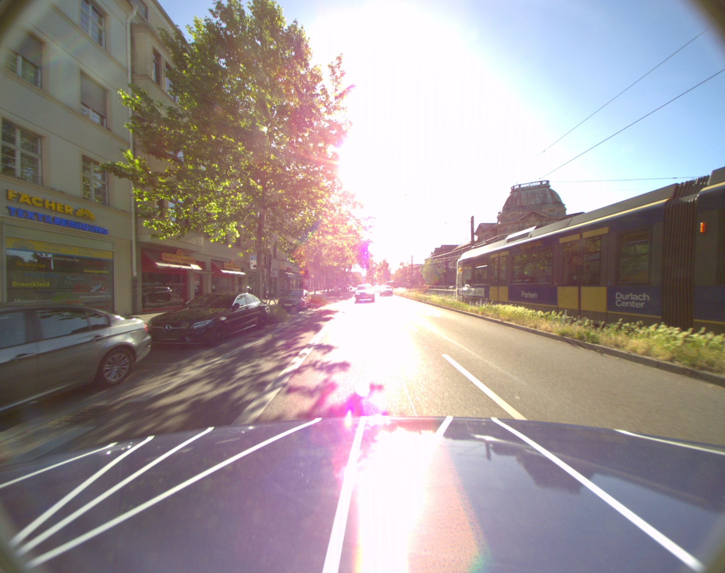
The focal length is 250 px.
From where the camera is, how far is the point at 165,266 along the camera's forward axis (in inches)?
537

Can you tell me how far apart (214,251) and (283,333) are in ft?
43.8

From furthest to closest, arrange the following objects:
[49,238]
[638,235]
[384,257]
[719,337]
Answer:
1. [384,257]
2. [49,238]
3. [638,235]
4. [719,337]

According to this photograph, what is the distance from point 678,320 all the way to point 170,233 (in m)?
16.7

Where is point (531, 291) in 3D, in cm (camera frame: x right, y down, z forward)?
(591, 7, 896)

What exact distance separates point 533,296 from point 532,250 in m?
1.60

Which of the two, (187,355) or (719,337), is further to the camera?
(187,355)

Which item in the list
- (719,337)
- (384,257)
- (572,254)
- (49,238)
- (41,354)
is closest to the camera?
(41,354)

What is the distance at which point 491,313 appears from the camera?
10397 millimetres

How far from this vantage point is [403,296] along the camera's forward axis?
2850cm

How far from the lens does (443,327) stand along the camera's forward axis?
9178mm

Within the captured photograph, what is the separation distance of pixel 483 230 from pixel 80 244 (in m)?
81.3

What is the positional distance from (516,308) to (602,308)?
3.56m

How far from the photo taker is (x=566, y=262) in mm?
7433

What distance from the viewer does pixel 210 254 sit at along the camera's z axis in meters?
18.5

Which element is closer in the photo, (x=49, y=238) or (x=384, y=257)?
(x=49, y=238)

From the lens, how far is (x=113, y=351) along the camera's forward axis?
166 inches

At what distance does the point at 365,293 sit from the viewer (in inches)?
1001

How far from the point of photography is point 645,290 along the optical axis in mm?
5355

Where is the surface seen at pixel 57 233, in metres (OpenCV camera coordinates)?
(-11.31, -2.06, 9.40)

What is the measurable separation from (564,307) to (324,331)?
7.83m

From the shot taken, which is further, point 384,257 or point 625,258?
point 384,257

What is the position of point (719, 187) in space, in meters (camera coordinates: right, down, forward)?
(6.13, -1.76, 4.39)
